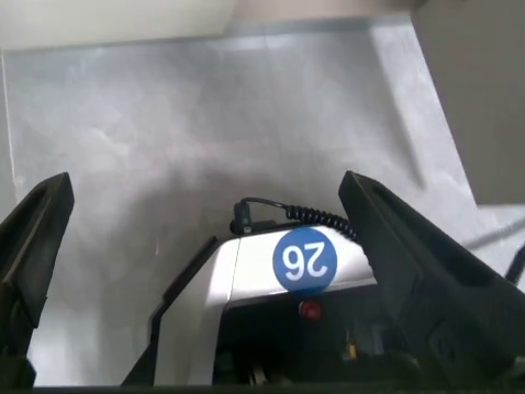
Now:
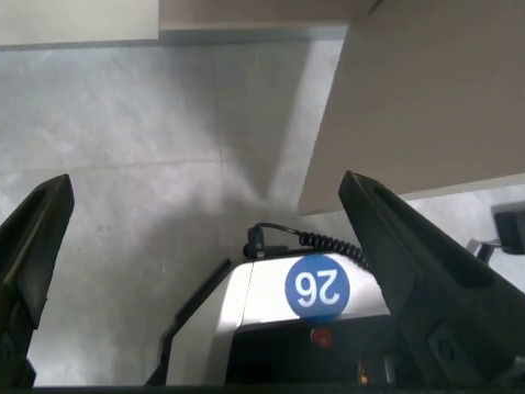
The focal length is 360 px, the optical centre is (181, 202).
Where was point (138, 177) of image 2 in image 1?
[200, 175]
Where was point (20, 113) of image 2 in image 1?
[75, 116]
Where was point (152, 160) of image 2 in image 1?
[212, 157]
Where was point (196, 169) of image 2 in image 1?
[256, 164]
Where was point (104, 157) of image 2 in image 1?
[165, 157]
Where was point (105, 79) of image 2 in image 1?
[160, 76]
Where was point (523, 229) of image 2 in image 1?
out of view
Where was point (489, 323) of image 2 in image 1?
on the gripper
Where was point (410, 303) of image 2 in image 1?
on the gripper
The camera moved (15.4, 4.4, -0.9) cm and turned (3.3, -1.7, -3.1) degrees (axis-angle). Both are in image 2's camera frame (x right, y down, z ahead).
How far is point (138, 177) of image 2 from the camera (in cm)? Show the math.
Match in image 1: (200, 175)
Lens distortion: small
Corrected for the turn = (200, 175) rotated by (-3.3, 1.7, 3.1) degrees = (212, 197)
Parallax in x = 212 - 138 = 74 px
Pixels from centre = 212 - 181 = 31 px
Depth = (focal length × move right - pixels from centre × move ahead) / parallax = (360 × 15.4 - 31 × (-0.9)) / 74 = (5544 - (-27.9)) / 74 = 5571.9 / 74 = 75.3 cm
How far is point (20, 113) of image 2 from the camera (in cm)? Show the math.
Match in image 1: (75, 116)
Lens distortion: small
Corrected for the turn = (75, 116) rotated by (-3.3, 1.7, 3.1) degrees = (92, 133)
Parallax in x = 92 - 20 = 72 px
Pixels from centre = 92 - 181 = -89 px
Depth = (focal length × move right - pixels from centre × move ahead) / parallax = (360 × 15.4 - (-89) × (-0.9)) / 72 = (5544 - 80.1) / 72 = 5463.9 / 72 = 75.9 cm
